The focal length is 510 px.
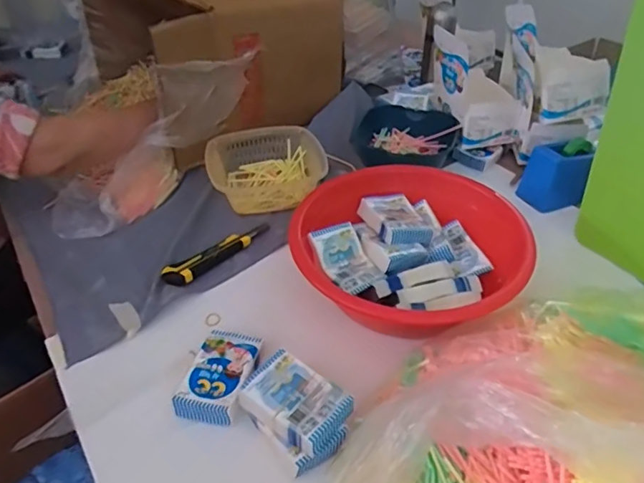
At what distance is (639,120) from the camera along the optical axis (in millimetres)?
624

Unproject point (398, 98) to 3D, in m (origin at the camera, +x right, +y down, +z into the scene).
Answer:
(0.159, -0.296, 1.055)

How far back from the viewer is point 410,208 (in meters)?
0.762

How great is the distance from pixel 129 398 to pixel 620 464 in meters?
0.494

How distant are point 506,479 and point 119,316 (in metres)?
0.496

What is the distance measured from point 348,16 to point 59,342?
93.9 cm

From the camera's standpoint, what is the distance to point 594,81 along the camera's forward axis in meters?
0.832

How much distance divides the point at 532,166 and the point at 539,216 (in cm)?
9.0

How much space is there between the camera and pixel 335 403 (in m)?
0.519

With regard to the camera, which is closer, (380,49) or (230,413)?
(230,413)

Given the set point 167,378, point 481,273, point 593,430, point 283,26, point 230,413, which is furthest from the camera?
point 283,26

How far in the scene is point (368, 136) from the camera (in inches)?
38.58

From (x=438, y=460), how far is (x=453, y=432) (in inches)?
1.41

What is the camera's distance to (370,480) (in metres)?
0.401

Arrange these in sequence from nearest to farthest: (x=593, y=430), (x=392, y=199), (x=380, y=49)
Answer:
(x=593, y=430) → (x=392, y=199) → (x=380, y=49)

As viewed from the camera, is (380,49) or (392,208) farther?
(380,49)

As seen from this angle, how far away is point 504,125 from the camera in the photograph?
94.3 cm

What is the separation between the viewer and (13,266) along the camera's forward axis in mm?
896

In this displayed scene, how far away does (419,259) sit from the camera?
2.278 ft

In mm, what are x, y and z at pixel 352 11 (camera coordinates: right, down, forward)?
(70, -532, 1186)

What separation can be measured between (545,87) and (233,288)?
60.7 centimetres

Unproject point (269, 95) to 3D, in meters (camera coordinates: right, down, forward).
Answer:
(-0.097, -0.271, 0.959)

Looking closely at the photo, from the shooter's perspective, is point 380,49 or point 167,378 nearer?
point 167,378
